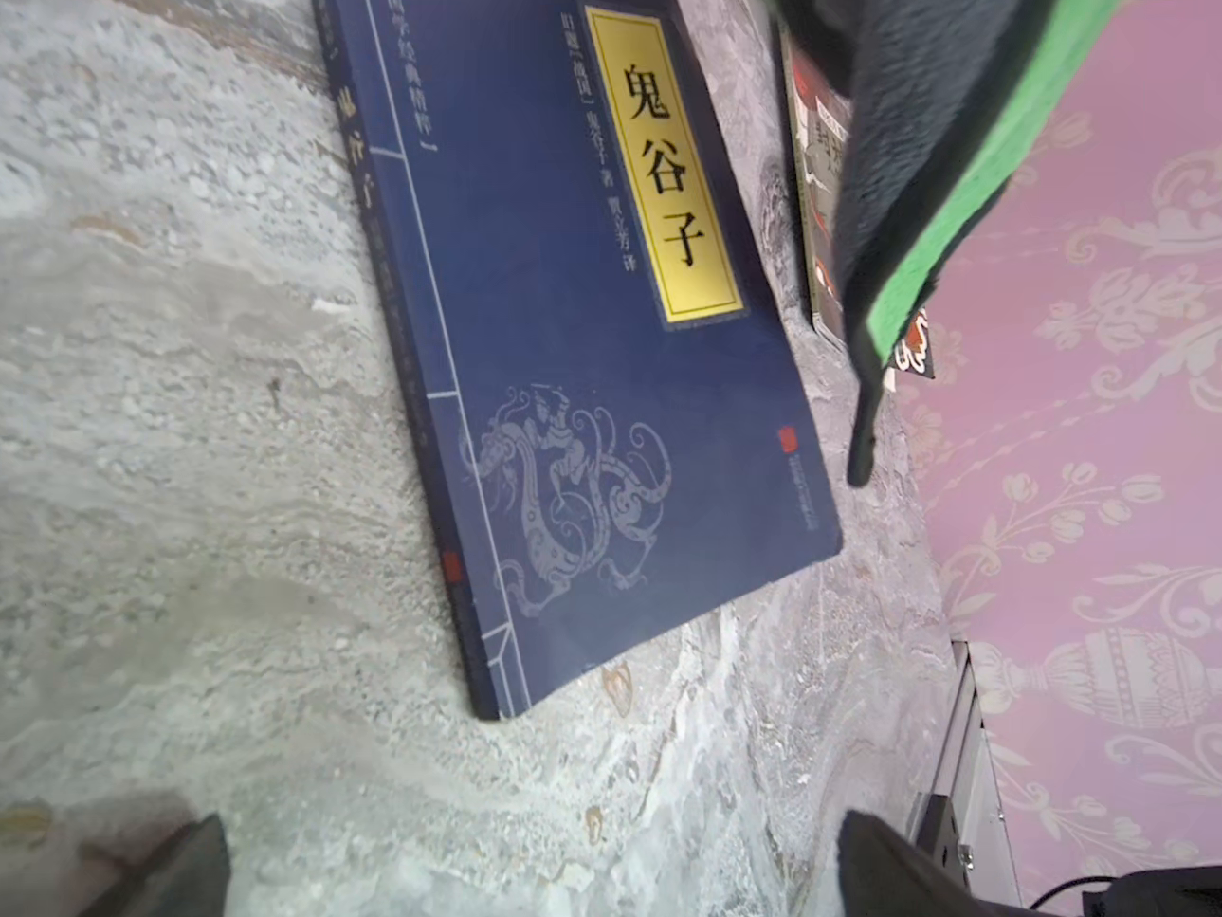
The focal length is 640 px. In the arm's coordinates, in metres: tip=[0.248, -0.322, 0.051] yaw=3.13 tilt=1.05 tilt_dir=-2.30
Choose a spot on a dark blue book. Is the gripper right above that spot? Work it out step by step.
Dark blue book: at (592, 353)
Going straight down, the gripper lands at: (373, 809)
Error right in the image ≈ 0.053 m
Error up in the image ≈ 0.102 m
Image right, in the arm's axes = (cos(yaw), sin(yaw)) = (cos(3.13), sin(3.13)) = (-1.000, 0.012)
Image up, in the arm's axes = (-sin(yaw), cos(yaw)) = (-0.012, -1.000)
Move = error right · image right + error up · image up = 0.053 · (-1.000, 0.012) + 0.102 · (-0.012, -1.000) = (-0.054, -0.101) m
New position = tip + move = (0.248, -0.322) + (-0.054, -0.101) = (0.194, -0.423) m
Distance to move = √((-0.054)² + (-0.101)²) = 0.115 m
Lined up (within 0.02 m)? 0.115 ≥ 0.02, so no
